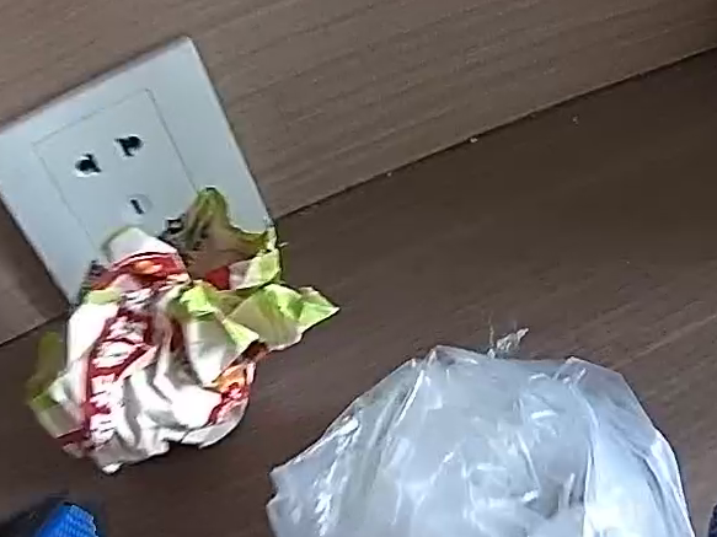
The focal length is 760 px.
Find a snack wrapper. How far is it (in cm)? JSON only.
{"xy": [160, 345], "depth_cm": 18.7}
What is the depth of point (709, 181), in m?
0.25
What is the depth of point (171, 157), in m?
0.26
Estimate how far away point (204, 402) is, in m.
0.20
